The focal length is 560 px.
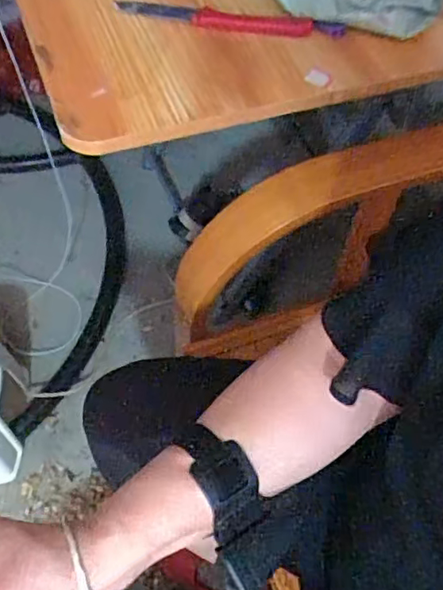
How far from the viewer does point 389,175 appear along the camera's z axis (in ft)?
2.029

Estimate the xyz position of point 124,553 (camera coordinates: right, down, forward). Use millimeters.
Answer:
(-56, 149, 323)

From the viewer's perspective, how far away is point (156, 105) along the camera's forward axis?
1.661ft

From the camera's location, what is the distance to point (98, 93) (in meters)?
0.518

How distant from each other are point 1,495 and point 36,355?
0.847 feet

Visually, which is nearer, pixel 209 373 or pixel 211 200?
pixel 209 373

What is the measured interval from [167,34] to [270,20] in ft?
0.349

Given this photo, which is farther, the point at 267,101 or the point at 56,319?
the point at 56,319

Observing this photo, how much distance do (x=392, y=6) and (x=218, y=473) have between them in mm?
486

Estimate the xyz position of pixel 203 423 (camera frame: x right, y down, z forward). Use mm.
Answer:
(-12, 86, 381)

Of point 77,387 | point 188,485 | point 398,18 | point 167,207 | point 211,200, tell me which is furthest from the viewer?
point 167,207

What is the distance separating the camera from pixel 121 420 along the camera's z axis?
0.573m

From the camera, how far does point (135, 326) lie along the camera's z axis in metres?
1.135

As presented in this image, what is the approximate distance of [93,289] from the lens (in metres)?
1.231

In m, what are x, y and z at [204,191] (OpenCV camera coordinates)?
(-0.036, -0.213, 1.159)

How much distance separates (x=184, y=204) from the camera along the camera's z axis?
1.145 metres

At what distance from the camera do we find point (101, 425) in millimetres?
569

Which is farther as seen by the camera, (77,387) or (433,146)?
(77,387)

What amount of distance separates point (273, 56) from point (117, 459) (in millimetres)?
430

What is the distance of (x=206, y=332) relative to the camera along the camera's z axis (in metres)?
0.726

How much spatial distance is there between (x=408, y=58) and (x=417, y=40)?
0.071ft

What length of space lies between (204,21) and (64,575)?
52.0cm

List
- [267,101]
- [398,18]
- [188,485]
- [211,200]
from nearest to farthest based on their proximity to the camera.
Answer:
1. [188,485]
2. [267,101]
3. [398,18]
4. [211,200]
